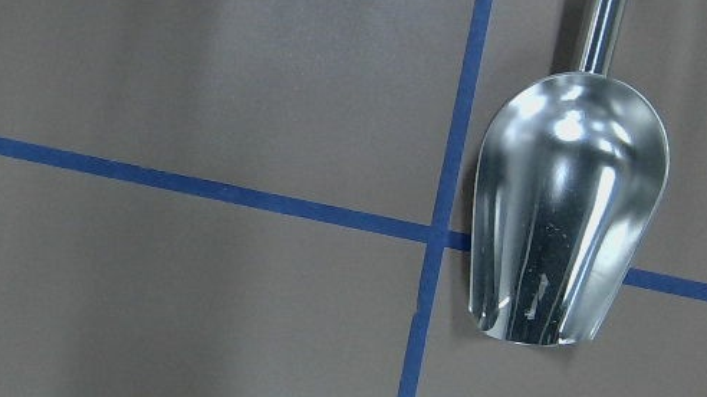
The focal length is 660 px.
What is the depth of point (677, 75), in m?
0.39
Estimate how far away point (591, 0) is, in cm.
34.8
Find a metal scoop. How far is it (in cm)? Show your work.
Position in the image: (574, 154)
Edges: (522, 93), (667, 160)
Apparent span = sqrt((667 - 522)^2 + (160 - 93)^2) = 160 px
Real span: about 8.0 cm
Distance from the camera = focal length * real span / apparent span = 660 * 8.0 / 160 = 33.0 cm
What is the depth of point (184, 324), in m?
0.37
